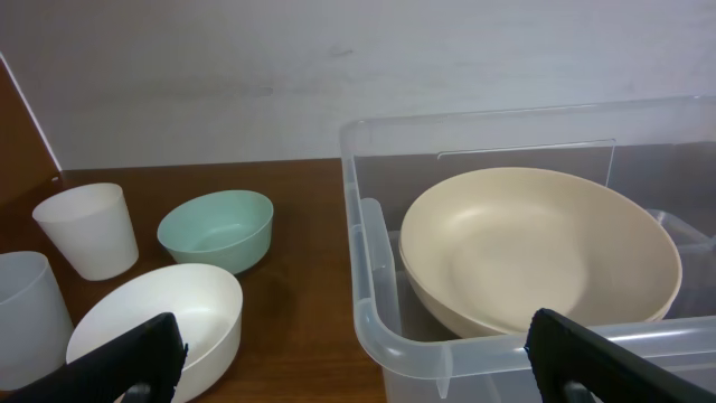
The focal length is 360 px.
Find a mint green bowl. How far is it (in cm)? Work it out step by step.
Location: (215, 231)
Edge pixels: (165, 217), (270, 238)
Apparent size = √((270 − 165)² + (238 − 217)²) = 107 px
True size ≈ 11.7 cm
Distance = focal length × true size ÷ apparent size = 360 × 11.7 ÷ 107 = 39.4 cm
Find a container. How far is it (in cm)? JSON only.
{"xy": [638, 146], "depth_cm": 38.2}
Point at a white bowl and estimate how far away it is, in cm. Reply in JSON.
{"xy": [190, 290], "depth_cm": 31.5}
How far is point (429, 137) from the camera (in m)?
0.365
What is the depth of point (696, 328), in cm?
14.2
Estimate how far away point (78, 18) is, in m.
0.535
